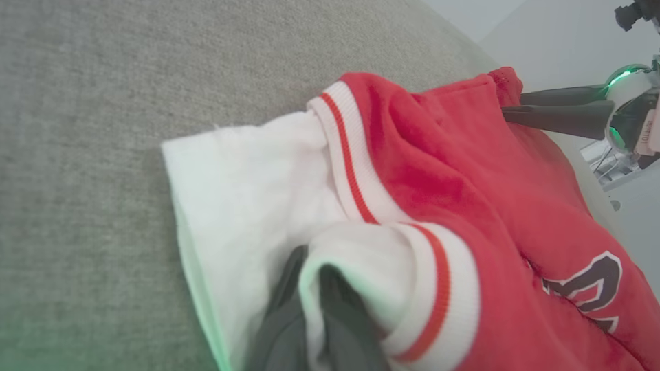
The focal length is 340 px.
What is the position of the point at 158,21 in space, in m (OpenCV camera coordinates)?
(-0.051, -0.049, 0.100)

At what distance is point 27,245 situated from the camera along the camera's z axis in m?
0.061

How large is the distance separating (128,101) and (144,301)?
0.050m

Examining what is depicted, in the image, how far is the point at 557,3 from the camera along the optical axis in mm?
633

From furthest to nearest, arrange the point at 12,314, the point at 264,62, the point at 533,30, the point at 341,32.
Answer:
the point at 533,30
the point at 341,32
the point at 264,62
the point at 12,314

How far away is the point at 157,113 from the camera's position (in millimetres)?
86

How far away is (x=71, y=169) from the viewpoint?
70mm

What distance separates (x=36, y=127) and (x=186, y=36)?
51mm

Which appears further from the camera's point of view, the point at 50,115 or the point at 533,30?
the point at 533,30

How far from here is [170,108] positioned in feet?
0.293

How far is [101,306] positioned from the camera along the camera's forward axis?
0.211 feet

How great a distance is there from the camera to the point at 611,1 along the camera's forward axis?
65.0 centimetres

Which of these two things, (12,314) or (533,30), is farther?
(533,30)

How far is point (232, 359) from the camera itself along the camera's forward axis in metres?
0.071

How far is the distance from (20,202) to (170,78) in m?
0.048

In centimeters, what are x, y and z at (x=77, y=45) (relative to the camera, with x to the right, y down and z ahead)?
(-6.4, -3.6, 8.2)

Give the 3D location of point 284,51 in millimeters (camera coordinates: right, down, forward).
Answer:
(-17, -51, 129)

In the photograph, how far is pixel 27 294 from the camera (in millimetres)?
58

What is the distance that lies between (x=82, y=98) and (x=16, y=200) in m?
0.028

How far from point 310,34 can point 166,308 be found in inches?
4.78

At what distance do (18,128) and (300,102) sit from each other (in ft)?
0.262

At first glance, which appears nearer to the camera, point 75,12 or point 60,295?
point 60,295

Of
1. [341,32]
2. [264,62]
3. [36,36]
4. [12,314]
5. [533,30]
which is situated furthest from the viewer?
[533,30]
